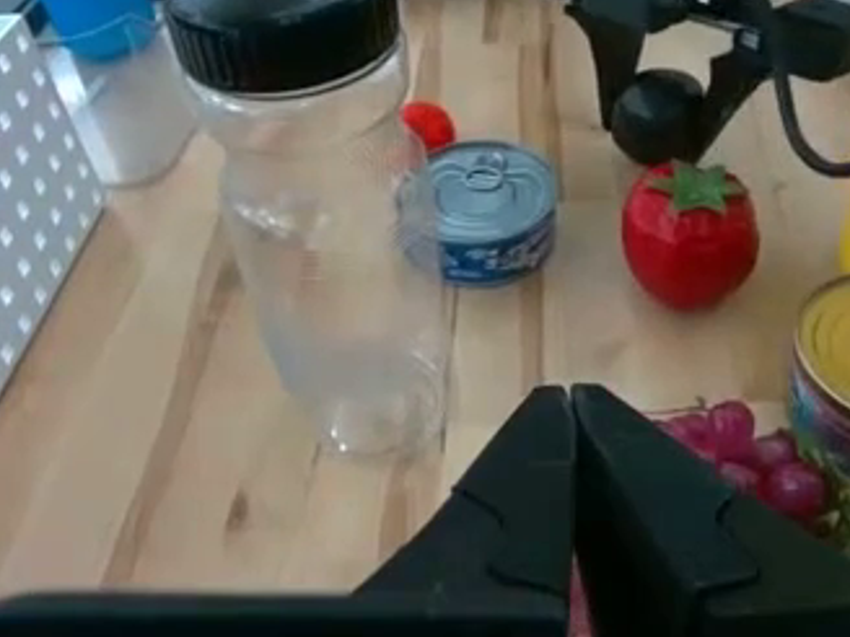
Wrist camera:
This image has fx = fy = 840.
Q1. In the camera frame, which vertical direction should the end effector take to avoid the black lid @ (283, 14): down or up?
A1. down

Q2. I'm trying to figure out the layout here. Is the black lid @ (283, 14) on the left or the right of the dark round fruit @ (656, 112) in the photo?
A2. left

Q3. Is the dark round fruit @ (656, 112) farther from the camera than the black lid @ (283, 14)? Answer farther if so, closer if not.
A3. farther

